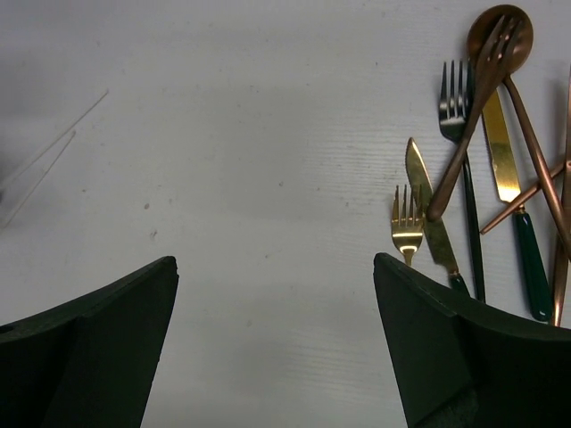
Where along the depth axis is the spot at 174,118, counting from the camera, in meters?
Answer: Somewhere near 0.328 meters.
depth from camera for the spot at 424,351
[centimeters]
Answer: About 9.4 centimeters from the camera.
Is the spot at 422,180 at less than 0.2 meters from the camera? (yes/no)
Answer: No.
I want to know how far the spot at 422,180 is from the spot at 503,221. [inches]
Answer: I get 2.7 inches.
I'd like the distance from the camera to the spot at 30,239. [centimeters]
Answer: About 34.8 centimeters.
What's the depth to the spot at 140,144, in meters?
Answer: 0.332 meters.
